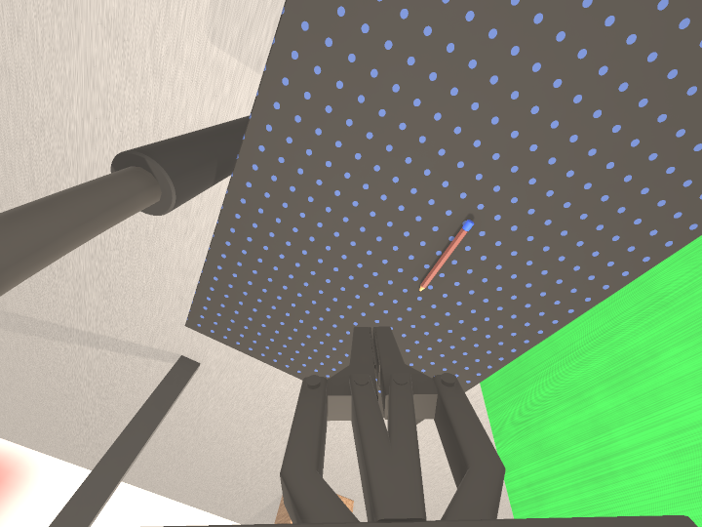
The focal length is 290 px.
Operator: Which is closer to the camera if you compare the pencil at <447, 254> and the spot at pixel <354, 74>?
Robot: the spot at pixel <354, 74>
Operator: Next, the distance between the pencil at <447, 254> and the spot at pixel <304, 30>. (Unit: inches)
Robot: 11.9 in
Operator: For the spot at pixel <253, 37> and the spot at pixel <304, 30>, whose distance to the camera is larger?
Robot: the spot at pixel <253, 37>
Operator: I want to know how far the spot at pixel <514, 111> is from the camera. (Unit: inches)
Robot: 12.1 in
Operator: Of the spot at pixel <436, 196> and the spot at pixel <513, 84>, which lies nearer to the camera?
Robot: the spot at pixel <513, 84>
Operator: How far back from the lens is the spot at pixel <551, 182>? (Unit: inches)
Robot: 13.4 in
